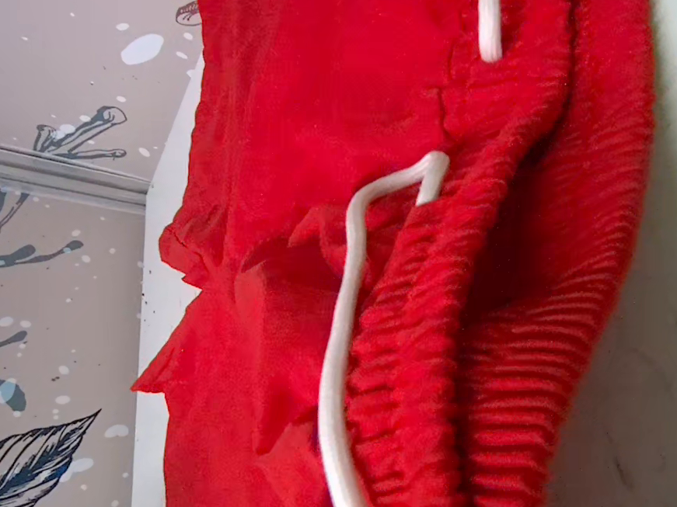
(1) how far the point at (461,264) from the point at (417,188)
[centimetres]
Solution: 5.0 cm or so.
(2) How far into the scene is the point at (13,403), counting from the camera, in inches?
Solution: Looks like 30.6 in.
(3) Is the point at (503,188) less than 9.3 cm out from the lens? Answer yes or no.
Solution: no
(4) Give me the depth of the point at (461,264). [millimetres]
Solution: Depth: 120 mm.
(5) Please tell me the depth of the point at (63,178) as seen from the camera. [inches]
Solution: It's about 35.5 in away.
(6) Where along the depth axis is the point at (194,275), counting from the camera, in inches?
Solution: 19.2 in.
